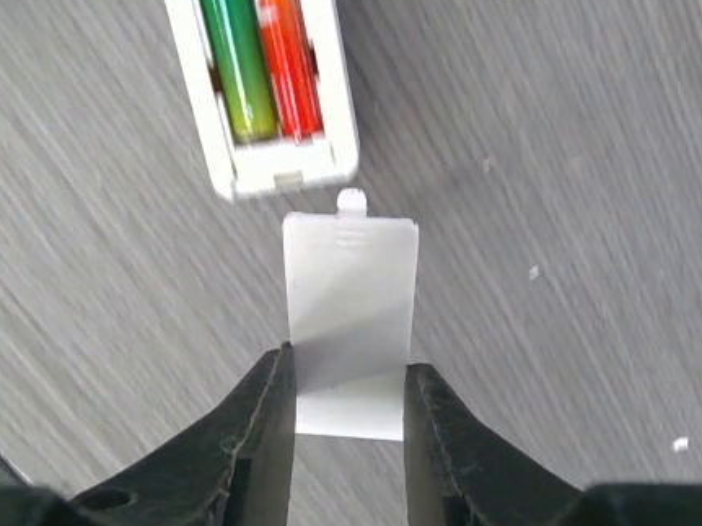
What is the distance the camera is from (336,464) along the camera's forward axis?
22.4cm

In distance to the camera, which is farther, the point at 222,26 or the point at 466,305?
the point at 466,305

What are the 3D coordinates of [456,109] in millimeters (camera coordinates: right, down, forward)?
(27, -39, 181)

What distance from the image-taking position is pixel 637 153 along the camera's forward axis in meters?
0.185

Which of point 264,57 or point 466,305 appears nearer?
point 264,57

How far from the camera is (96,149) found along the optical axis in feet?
0.605

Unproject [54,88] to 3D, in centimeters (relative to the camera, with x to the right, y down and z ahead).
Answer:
(-7.4, -4.3, 17.9)

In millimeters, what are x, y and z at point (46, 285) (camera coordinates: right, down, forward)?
(-86, 7, 199)

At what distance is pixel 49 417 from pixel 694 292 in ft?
0.645

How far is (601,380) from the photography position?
0.212 m

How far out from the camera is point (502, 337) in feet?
0.675

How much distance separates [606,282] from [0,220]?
0.553 feet

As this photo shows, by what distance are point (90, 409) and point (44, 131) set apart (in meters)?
0.085

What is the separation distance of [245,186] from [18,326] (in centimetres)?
8.7

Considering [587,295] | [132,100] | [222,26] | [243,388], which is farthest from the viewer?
[587,295]

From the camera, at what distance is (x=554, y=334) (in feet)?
0.673

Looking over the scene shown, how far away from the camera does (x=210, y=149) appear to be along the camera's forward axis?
0.537ft

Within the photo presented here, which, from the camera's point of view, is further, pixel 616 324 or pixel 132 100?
pixel 616 324

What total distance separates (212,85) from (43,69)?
50 mm

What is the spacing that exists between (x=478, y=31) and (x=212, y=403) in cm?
13.0

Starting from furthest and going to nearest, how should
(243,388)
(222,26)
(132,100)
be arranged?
(132,100) > (222,26) > (243,388)

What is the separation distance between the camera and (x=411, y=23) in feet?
0.567

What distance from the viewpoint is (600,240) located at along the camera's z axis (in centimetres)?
19.4
